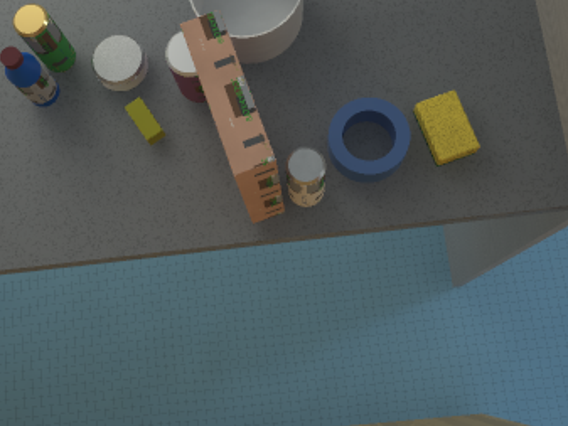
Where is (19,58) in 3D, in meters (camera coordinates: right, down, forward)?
(-0.376, -0.221, 0.994)

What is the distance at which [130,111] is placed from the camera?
3.563 feet

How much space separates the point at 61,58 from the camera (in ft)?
3.581

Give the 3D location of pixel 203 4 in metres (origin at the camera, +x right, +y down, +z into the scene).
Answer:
(-0.131, -0.336, 1.145)

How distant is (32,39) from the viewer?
101.4cm

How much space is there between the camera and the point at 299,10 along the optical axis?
106.5 cm

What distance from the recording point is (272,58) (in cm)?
112.3

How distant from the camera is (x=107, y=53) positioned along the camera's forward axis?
1.100 m

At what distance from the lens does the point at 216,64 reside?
0.835 metres

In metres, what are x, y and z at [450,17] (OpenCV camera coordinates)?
(0.254, -0.301, 1.128)

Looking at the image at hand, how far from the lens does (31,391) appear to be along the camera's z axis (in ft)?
6.414

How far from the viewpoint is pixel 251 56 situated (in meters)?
1.098

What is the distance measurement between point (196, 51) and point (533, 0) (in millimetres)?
578
